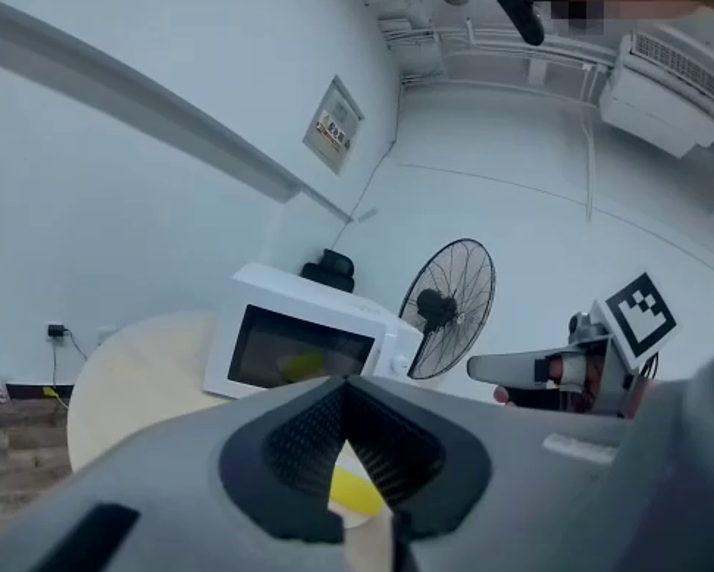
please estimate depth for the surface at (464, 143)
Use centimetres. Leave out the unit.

159.8

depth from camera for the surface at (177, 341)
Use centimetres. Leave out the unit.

47.0

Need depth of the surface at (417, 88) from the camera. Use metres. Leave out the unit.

1.791

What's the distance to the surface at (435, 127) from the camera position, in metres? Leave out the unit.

1.721

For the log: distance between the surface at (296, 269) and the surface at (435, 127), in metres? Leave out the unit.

1.808

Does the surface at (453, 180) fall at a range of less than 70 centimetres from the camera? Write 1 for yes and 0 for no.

0

